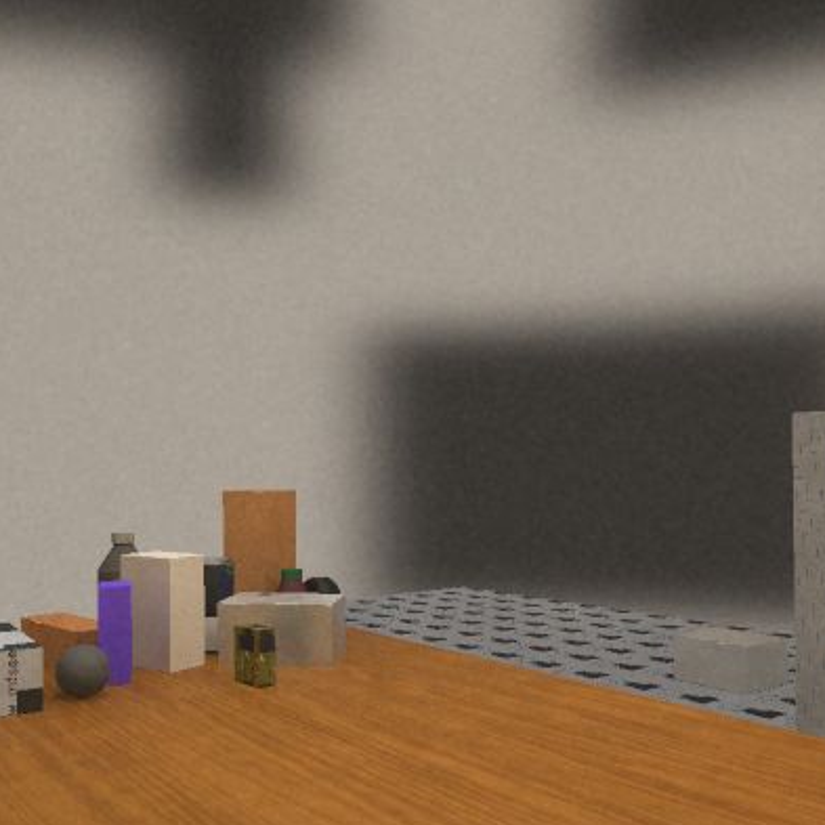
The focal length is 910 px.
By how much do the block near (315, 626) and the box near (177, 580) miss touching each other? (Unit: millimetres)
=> 17
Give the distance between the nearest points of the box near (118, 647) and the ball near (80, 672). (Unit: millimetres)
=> 25
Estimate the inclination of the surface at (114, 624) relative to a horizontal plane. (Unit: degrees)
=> 90
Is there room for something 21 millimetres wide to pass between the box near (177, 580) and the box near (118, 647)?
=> Yes
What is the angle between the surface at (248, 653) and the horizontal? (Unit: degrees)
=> 90
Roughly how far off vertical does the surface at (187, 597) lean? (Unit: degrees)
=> 0
